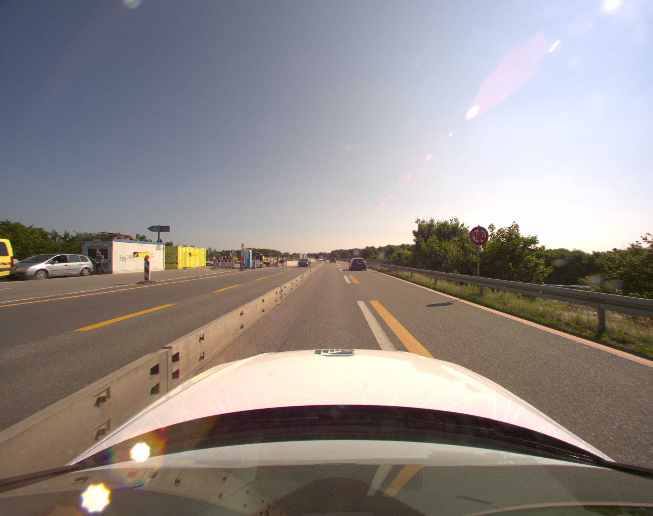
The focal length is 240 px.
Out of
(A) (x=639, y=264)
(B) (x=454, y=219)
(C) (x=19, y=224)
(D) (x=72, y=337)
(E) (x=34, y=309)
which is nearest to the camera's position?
(D) (x=72, y=337)

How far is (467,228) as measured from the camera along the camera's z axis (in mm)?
26547

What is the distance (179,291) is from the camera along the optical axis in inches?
432

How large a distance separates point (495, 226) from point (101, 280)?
24479 mm

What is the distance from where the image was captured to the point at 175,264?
1085 inches

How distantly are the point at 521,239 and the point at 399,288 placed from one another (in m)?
9.12

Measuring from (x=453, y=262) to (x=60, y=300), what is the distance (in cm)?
2110

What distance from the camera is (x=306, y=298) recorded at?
928 centimetres

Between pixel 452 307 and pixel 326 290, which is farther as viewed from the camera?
pixel 326 290

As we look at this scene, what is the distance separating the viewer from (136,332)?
5.13 metres

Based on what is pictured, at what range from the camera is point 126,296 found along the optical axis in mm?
9377

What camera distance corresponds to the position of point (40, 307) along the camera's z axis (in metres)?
7.20

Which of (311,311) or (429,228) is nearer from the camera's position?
(311,311)

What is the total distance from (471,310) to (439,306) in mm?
889

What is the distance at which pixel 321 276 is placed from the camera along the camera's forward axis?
19.8 meters

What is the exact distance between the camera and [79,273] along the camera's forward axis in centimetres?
1687

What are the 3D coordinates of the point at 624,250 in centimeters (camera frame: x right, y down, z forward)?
(1183, -23, 986)

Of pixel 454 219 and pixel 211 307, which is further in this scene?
pixel 454 219

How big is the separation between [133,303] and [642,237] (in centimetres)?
1906

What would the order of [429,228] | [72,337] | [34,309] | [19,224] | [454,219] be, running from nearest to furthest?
[72,337], [34,309], [429,228], [454,219], [19,224]

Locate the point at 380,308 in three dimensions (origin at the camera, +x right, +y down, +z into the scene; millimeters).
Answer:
(1509, 1542, 7425)

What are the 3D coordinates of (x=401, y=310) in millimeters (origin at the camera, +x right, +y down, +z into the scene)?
(2042, 1532, 7088)

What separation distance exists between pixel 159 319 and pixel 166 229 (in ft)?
102
